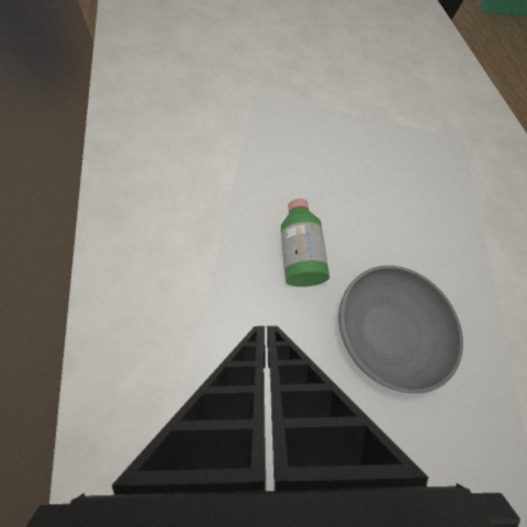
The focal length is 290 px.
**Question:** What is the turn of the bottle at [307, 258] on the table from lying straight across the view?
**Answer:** about 87°

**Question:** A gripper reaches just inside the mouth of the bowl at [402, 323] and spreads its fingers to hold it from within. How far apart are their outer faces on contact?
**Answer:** about 14.8 cm

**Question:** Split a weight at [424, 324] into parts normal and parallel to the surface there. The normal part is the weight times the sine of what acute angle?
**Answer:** about 63°

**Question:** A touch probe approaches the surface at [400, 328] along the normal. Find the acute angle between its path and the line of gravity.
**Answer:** about 0°

